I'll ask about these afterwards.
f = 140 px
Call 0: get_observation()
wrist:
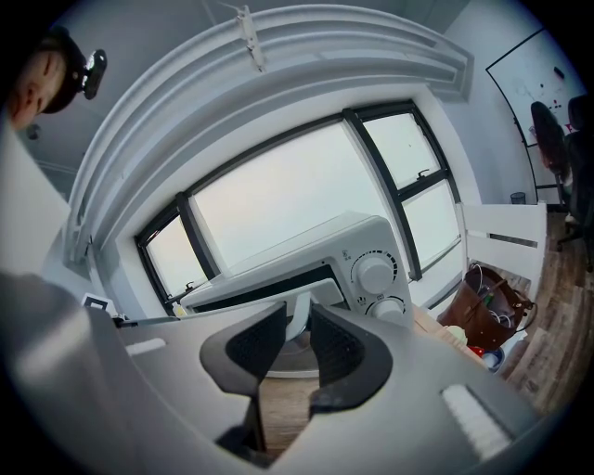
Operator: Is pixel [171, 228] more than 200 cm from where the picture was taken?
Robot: no
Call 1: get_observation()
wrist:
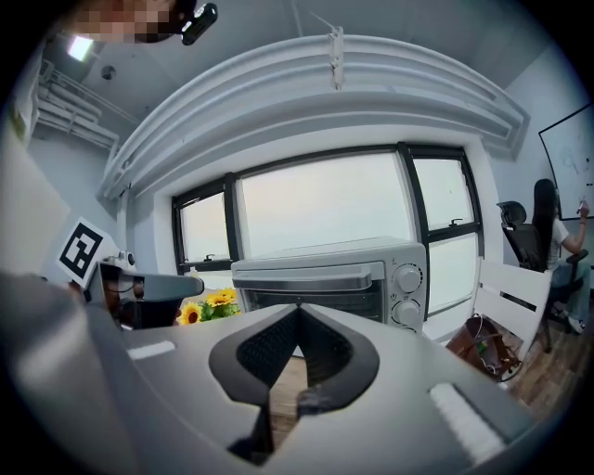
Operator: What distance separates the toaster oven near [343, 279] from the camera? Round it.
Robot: 20 cm
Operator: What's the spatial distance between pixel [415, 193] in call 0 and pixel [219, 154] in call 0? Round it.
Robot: 166 cm
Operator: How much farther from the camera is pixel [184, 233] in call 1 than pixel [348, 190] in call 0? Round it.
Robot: 37 cm
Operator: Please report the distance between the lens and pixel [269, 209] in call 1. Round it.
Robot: 125 cm
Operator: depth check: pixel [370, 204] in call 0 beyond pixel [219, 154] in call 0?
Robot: yes
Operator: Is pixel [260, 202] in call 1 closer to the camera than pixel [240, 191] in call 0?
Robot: no
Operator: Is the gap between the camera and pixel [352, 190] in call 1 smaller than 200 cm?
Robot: yes
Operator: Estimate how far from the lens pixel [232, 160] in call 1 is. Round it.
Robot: 105 cm
